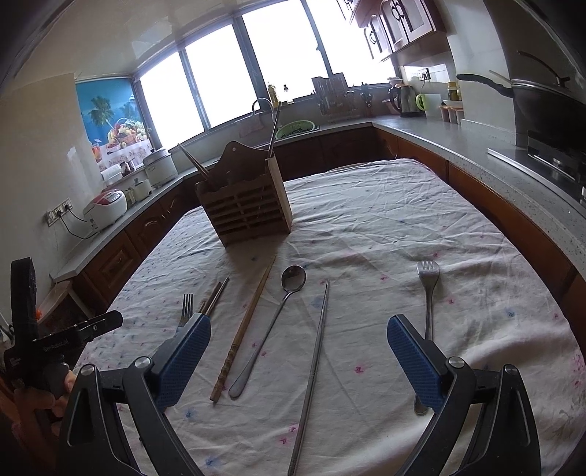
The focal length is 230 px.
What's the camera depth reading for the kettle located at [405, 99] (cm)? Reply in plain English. Measured from the camera, the kettle located at [405, 99] is 111.5 centimetres away.
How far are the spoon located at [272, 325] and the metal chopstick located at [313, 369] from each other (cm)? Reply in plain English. The straight-line distance between the spoon located at [272, 325] and the metal chopstick located at [313, 369] is 7.7 centimetres.
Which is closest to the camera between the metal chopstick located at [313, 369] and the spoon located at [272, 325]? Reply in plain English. Between the spoon located at [272, 325] and the metal chopstick located at [313, 369], the nearer to the camera turns out to be the metal chopstick.
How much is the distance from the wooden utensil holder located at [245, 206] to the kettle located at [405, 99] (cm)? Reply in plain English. A straight line from the wooden utensil holder located at [245, 206] to the kettle located at [405, 99] would be 142.6 centimetres long.
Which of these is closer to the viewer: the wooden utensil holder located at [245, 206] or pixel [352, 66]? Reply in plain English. Of the wooden utensil holder located at [245, 206] and pixel [352, 66], the one in front from the camera's view is the wooden utensil holder located at [245, 206].
